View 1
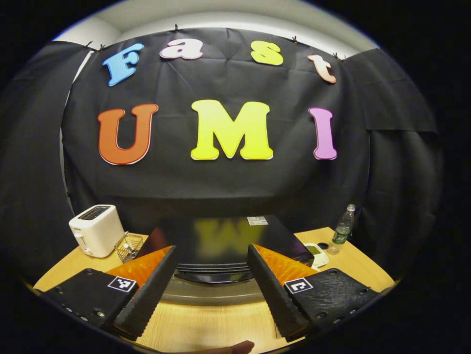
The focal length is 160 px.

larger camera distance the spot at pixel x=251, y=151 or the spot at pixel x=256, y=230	spot at pixel x=251, y=151
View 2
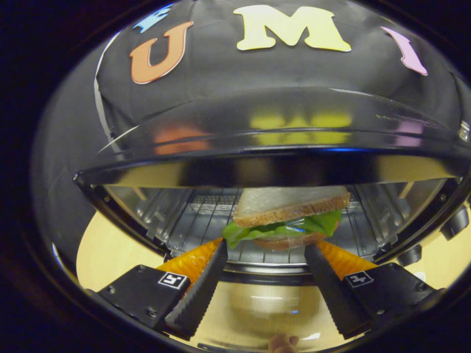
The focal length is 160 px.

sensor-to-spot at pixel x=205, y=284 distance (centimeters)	8
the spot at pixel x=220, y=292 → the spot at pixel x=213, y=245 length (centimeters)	9
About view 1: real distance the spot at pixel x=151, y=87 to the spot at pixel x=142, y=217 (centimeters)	63
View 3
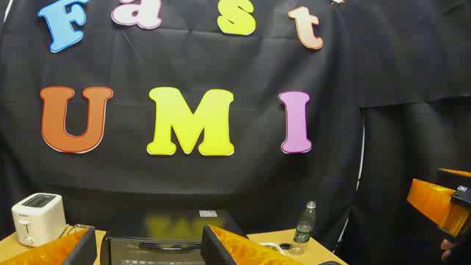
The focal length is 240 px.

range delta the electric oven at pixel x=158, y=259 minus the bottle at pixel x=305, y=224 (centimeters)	-24
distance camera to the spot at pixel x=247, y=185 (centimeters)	89
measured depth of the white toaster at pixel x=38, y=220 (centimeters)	42
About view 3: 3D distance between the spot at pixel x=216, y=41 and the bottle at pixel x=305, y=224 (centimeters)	80
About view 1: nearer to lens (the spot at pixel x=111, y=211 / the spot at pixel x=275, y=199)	spot at pixel x=111, y=211
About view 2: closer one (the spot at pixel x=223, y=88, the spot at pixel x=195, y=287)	spot at pixel x=195, y=287
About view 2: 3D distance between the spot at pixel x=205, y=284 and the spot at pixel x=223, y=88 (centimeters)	52
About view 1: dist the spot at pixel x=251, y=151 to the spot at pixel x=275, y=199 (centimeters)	24
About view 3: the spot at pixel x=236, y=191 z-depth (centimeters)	88
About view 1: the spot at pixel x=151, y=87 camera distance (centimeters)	48
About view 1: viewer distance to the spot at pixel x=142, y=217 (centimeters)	54
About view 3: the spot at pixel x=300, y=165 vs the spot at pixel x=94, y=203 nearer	spot at pixel x=94, y=203
